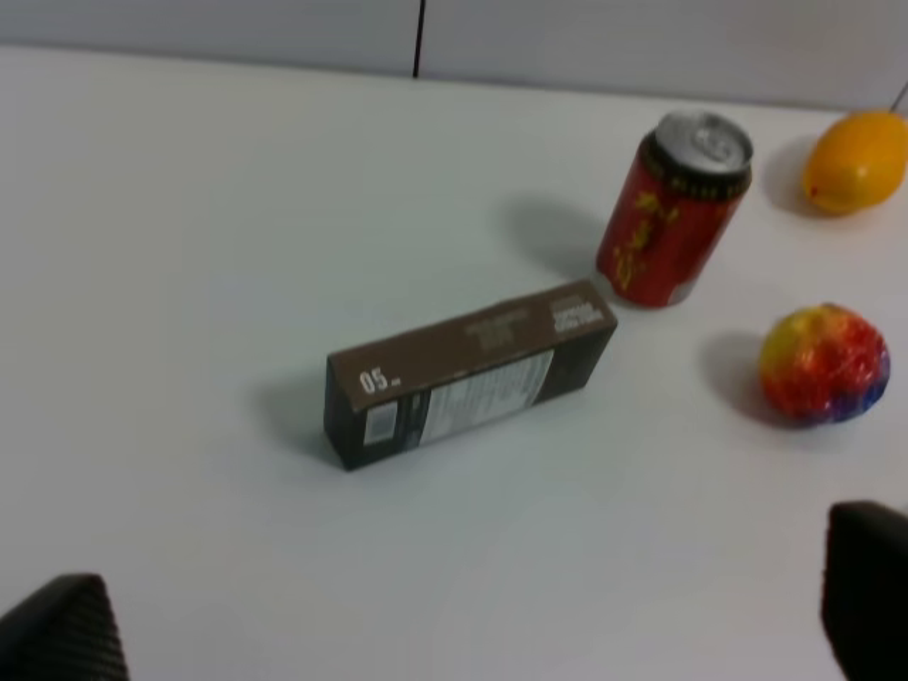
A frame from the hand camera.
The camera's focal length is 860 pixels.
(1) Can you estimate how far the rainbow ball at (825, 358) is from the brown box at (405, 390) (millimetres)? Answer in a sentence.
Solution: A string stretched from the brown box at (405, 390) to the rainbow ball at (825, 358) would measure 228 mm.
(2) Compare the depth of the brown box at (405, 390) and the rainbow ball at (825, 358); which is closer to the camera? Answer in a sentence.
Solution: The nearer to the camera, of the brown box at (405, 390) and the rainbow ball at (825, 358), is the brown box.
